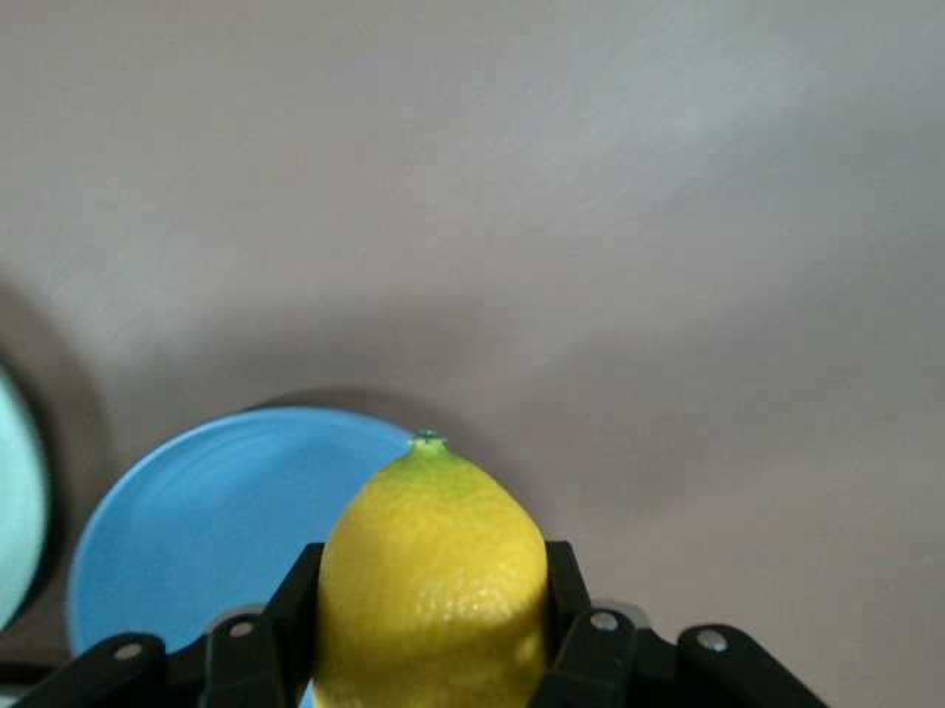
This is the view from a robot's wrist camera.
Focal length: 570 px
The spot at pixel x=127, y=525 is 1.8 centimeters above the table.
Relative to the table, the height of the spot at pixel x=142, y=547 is 1.5 centimeters.
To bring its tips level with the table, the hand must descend 10.1 centimeters.
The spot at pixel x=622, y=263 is 0.0 centimeters above the table.
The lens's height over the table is 25.1 centimeters.
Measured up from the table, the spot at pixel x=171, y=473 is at 1.6 centimeters.
